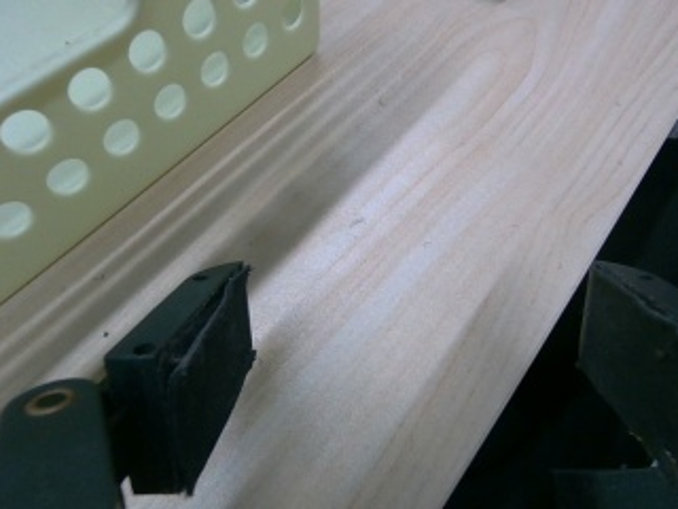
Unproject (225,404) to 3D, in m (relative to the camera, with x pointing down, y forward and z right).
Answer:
(0.026, 0.082, -0.020)

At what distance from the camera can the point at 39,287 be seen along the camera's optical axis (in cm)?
12.2

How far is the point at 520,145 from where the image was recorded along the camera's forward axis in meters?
0.140

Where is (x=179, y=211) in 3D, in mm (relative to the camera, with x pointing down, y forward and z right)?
(-12, 131, -44)

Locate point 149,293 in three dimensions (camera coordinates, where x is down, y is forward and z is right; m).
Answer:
(0.010, 0.121, -0.048)

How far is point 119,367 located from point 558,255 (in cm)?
10.9

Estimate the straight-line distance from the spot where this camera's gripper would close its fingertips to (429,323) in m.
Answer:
0.011

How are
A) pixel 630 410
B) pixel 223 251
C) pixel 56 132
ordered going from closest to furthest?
pixel 630 410 → pixel 56 132 → pixel 223 251

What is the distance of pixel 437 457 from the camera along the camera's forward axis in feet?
0.334

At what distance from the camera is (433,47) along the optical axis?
6.26 inches

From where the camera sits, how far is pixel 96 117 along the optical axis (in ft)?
0.351

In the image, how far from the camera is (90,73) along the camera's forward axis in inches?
3.88

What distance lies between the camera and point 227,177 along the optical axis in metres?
0.136

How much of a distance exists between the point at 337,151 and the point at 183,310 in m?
0.079

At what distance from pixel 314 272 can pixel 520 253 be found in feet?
0.186

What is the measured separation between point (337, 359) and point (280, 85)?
0.300 ft

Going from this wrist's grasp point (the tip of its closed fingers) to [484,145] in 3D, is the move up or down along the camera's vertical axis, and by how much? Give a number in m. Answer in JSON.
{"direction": "up", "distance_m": 0.042}

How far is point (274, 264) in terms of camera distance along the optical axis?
124 mm

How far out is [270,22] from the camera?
0.425 ft

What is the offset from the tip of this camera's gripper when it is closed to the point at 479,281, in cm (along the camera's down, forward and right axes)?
(0.0, 0.8, 1.8)

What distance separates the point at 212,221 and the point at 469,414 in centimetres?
8.3

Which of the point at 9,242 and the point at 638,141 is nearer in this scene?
the point at 9,242

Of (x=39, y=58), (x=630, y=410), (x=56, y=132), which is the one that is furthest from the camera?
(x=39, y=58)

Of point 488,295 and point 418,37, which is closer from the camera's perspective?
point 488,295

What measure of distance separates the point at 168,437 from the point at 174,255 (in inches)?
2.75

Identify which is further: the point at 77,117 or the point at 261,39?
the point at 261,39

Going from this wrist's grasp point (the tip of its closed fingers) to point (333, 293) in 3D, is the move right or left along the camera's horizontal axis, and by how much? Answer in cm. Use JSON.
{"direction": "left", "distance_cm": 2.1}
